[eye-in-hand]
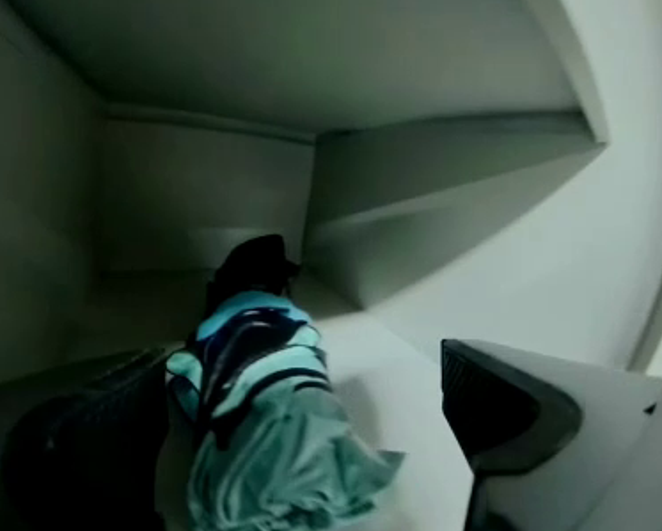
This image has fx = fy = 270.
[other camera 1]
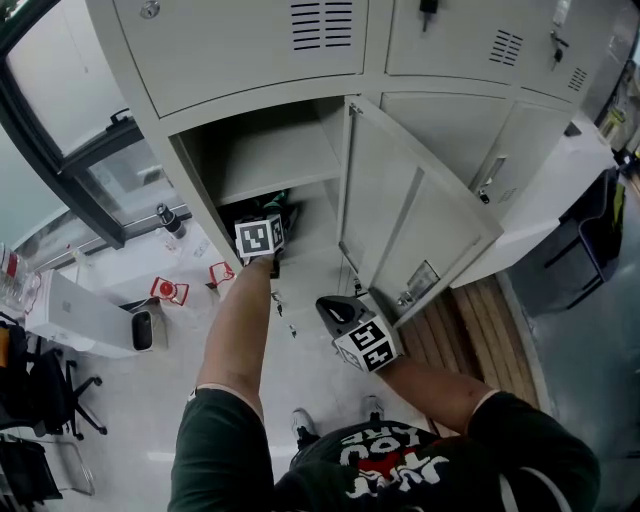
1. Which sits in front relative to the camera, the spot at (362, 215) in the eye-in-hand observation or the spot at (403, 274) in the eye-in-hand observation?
spot at (403, 274) in the eye-in-hand observation
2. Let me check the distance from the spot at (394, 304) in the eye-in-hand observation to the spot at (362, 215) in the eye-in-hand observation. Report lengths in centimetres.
10.6
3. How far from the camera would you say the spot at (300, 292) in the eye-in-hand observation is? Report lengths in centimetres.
36.0
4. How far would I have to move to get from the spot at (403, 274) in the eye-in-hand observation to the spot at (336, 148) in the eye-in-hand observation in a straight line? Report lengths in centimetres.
19.1
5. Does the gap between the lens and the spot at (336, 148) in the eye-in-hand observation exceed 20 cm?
Yes
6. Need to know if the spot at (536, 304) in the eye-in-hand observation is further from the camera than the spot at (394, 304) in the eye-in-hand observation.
No
